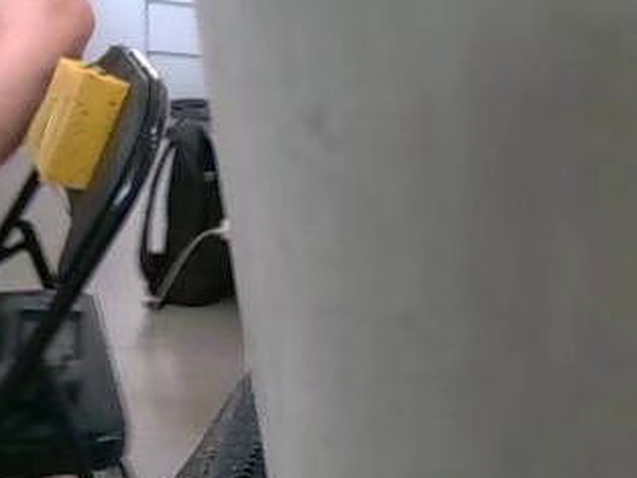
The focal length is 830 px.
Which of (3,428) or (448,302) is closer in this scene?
(448,302)

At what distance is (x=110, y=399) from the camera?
969mm

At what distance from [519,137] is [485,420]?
0.02 meters

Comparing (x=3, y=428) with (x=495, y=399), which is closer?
(x=495, y=399)

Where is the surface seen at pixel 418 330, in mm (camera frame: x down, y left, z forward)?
(7, -7, 59)

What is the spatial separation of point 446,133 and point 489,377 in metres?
0.02

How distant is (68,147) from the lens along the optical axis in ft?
3.07

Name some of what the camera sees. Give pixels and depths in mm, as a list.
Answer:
- leg (554, 243): 54 mm
- black folding chair (27, 365): 860 mm

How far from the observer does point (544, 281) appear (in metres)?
0.06

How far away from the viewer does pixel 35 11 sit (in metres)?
1.07

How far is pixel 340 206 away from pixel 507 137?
0.01 metres

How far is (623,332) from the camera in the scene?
5.5cm

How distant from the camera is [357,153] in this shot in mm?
56

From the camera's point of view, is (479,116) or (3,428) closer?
(479,116)

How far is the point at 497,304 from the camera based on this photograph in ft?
0.18

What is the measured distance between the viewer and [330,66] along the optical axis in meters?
0.06

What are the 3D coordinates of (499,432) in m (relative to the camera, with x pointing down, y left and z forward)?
(0.014, -0.013, 0.059)
